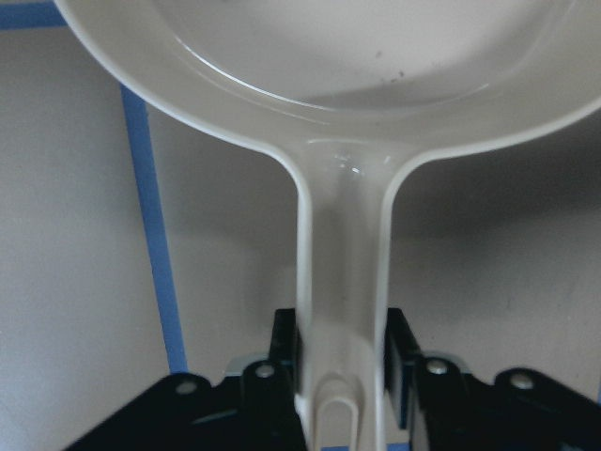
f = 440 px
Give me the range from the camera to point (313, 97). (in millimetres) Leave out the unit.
176
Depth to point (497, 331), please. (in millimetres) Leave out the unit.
233
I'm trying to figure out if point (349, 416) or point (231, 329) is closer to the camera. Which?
point (349, 416)
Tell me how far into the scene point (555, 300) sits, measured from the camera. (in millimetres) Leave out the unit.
228
